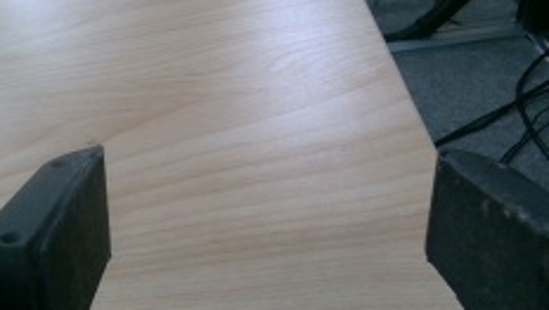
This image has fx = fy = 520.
| the spot at (344, 266) depth estimate (m) | 0.156 |
| the spot at (95, 93) depth from viewpoint (m) | 0.234 |
| the spot at (95, 93) distance from the spot at (344, 266) (m) | 0.144 |
| the spot at (169, 169) range from camera (m) | 0.193 |
